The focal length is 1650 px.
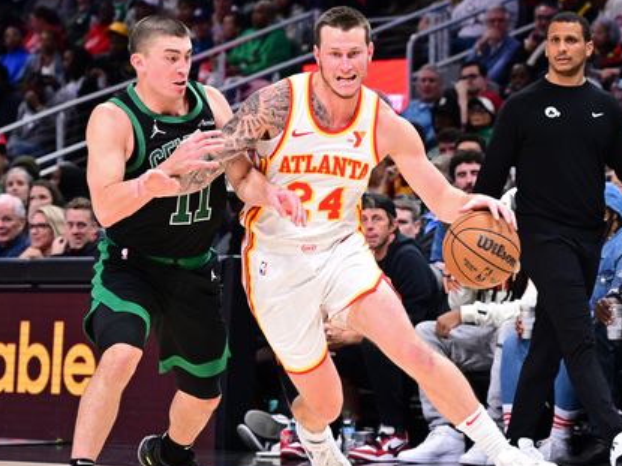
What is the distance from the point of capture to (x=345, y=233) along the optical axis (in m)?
6.70

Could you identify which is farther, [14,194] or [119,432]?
[14,194]

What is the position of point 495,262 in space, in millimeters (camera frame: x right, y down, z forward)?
(755, 123, 6746)

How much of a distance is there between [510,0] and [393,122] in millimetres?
8448

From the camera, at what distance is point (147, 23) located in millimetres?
6524

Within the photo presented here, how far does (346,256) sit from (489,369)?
10.4 ft

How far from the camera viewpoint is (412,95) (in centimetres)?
1467

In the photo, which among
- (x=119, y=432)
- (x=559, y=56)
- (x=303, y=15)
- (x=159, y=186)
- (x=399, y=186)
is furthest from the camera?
(x=303, y=15)

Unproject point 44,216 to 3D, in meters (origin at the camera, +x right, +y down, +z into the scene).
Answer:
(-1.81, -0.11, 11.25)

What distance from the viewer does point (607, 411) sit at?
7.60m

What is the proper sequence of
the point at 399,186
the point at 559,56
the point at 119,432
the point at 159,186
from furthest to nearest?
1. the point at 399,186
2. the point at 119,432
3. the point at 559,56
4. the point at 159,186

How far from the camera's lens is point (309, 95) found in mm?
6558

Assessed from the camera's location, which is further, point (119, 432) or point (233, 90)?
point (233, 90)

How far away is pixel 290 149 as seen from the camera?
6503mm

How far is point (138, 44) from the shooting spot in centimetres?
650

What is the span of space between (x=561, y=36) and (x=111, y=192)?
9.05ft

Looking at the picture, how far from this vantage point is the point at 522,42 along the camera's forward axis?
563 inches

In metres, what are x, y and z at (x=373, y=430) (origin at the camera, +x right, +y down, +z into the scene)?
(0.39, 1.24, 10.32)

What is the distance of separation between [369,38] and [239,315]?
12.0 ft

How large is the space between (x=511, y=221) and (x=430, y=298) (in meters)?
3.26

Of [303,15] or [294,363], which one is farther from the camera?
[303,15]

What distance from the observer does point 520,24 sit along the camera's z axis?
15.0 meters

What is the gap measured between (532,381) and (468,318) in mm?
1276
